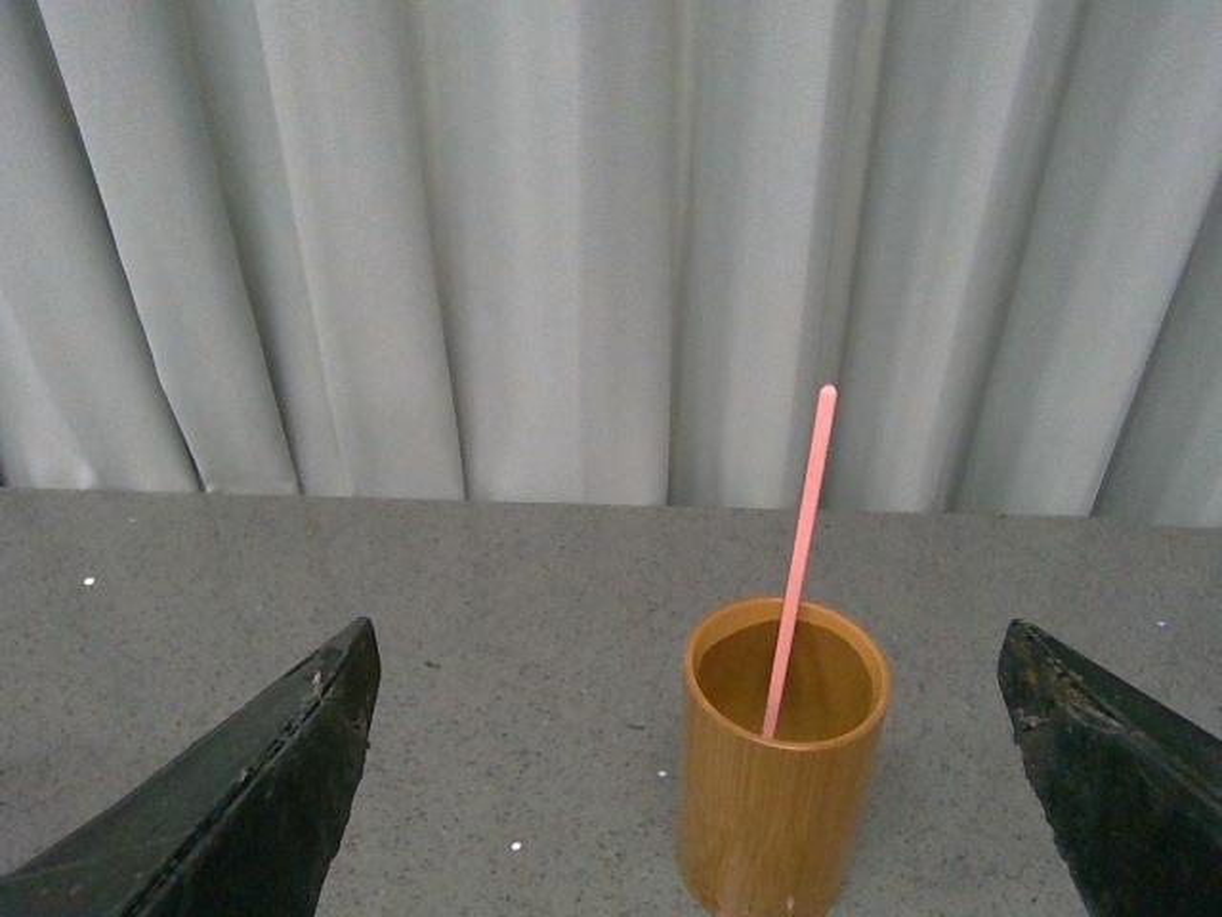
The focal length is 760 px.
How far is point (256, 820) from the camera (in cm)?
7.2
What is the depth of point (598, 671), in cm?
47.2
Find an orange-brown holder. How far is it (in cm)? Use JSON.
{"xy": [783, 753], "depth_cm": 27.1}
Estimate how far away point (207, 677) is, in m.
0.47
